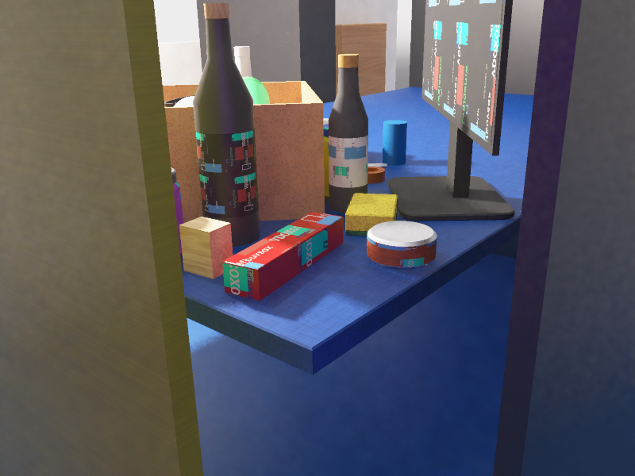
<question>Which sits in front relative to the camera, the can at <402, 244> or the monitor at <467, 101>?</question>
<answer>the can</answer>
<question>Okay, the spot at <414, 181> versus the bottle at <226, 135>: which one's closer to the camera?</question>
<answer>the bottle at <226, 135></answer>
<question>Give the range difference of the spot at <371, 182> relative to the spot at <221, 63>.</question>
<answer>0.342 meters</answer>
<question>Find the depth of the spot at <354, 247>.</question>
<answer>0.784 meters</answer>
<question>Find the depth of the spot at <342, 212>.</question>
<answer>0.924 meters</answer>
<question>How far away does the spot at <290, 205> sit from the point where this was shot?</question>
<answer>0.889 meters</answer>
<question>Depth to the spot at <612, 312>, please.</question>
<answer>0.556 meters</answer>
